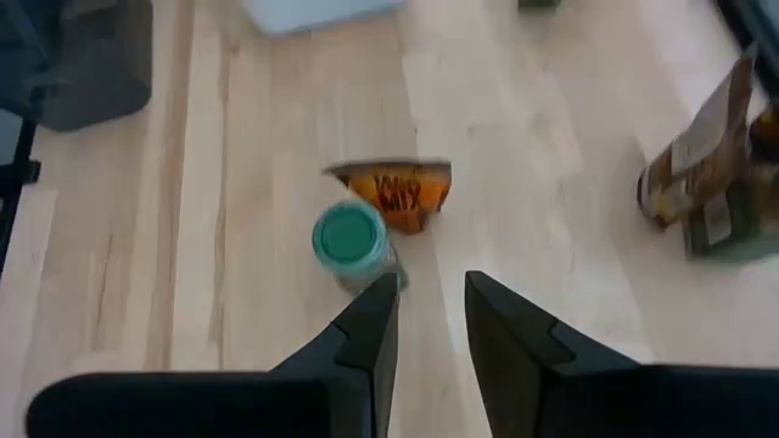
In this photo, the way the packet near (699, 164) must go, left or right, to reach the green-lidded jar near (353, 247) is left.
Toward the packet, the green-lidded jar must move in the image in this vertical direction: up.
